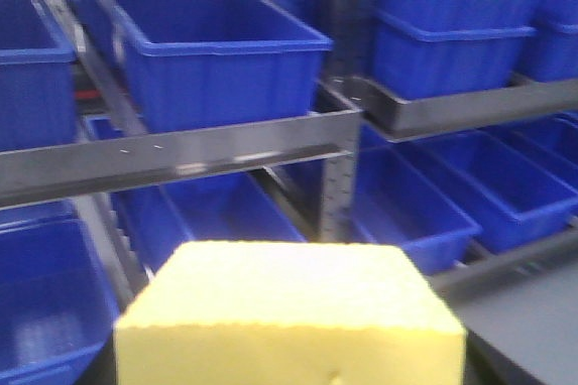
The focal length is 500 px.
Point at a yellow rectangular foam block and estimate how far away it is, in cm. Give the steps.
Pixel: (289, 353)
Edges: (116, 362), (464, 362)
Size in the image = 464 - 116 = 348 px
Physical size: about 5.6 cm
Distance = focal length * physical size / size in the image = 500 * 5.6 / 348 = 8.0 cm
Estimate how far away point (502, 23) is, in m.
1.227
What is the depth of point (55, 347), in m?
1.205
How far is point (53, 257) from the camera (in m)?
1.363
